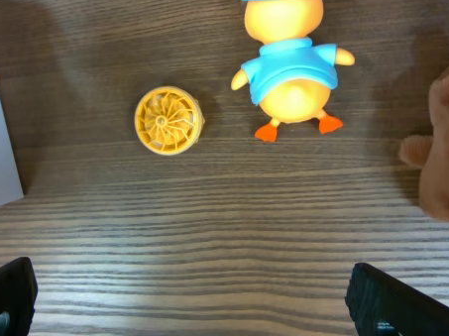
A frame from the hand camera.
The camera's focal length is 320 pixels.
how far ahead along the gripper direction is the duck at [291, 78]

roughly 126 millimeters

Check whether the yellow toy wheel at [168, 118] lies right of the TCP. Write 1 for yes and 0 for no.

0

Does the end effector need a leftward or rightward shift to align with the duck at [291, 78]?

right

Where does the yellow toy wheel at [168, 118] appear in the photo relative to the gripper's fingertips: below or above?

above

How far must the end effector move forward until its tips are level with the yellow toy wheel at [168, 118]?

roughly 158 millimeters

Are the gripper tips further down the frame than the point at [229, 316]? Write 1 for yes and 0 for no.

0

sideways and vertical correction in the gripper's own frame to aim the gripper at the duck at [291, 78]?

57 millimeters to the right, 33 millimeters up

